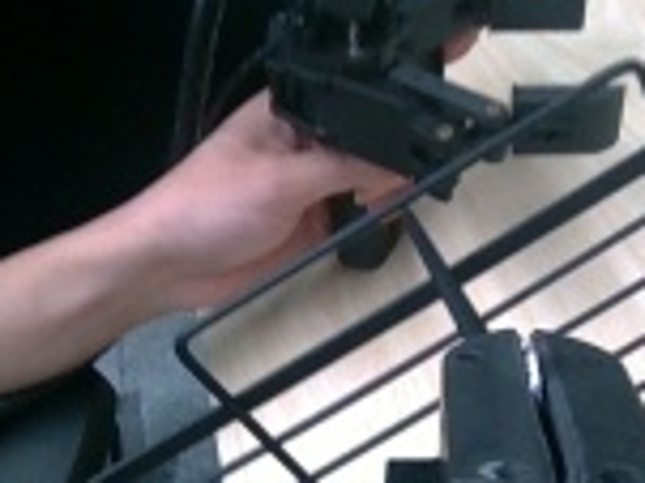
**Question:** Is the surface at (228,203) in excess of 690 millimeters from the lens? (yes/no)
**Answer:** no

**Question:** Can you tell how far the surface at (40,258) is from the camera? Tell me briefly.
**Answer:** I'd estimate 389 millimeters.

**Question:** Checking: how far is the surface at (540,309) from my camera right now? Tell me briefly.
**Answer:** Roughly 357 millimeters.

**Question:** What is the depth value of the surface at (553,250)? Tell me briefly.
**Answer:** Looks like 375 millimeters.

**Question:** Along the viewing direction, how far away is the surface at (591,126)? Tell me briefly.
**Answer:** 320 millimeters or so.

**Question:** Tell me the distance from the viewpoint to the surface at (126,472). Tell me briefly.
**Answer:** I'd estimate 208 millimeters.

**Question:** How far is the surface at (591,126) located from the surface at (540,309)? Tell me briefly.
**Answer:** Straight line: 77 millimeters.

